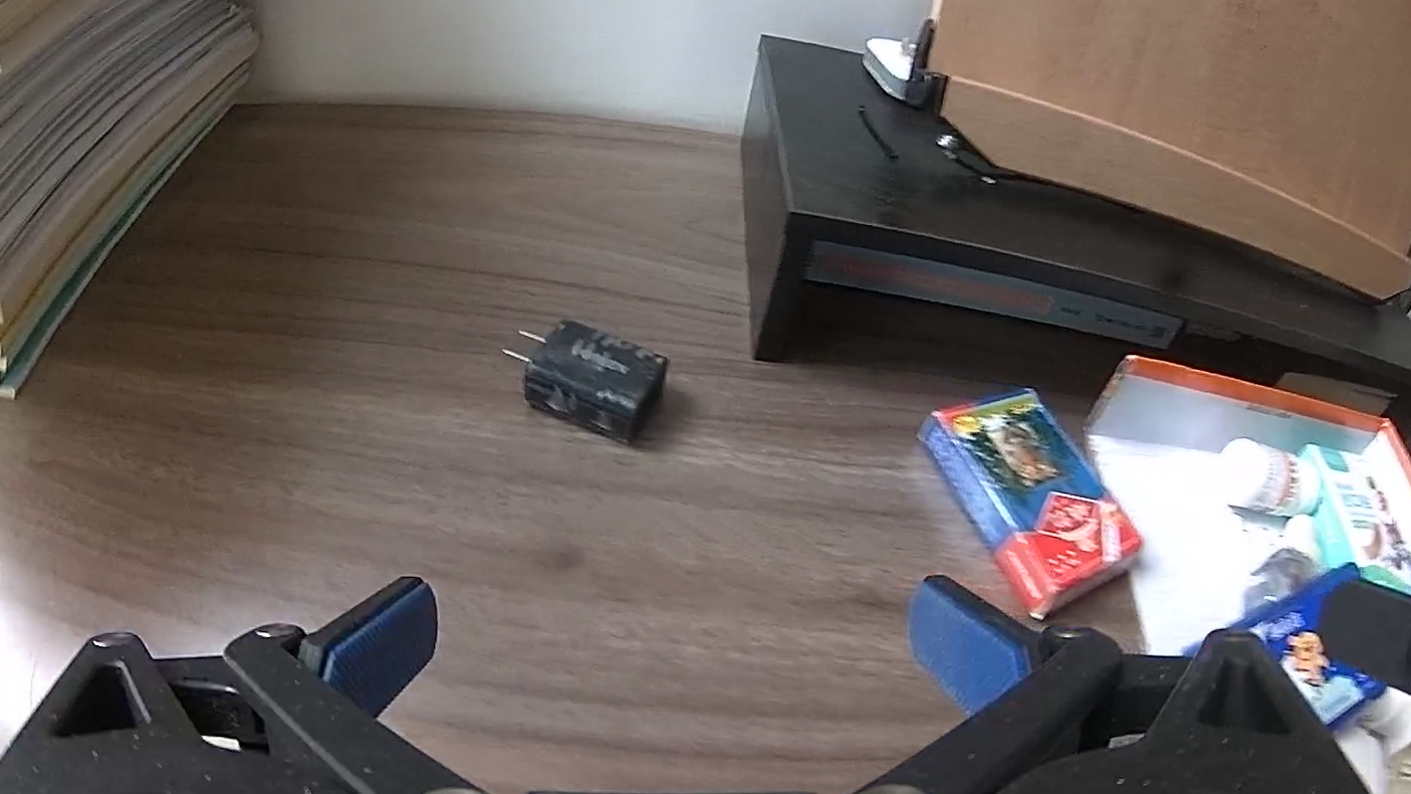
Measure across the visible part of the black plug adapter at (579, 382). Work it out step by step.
Physical span ≈ 3.8 cm
Edge pixels: (565, 420), (600, 330)
Span in pixels = √((600 − 565)² + (420 − 330)²) = 97 px
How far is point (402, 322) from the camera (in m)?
0.305
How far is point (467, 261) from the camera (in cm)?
33.7
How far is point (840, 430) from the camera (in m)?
0.296
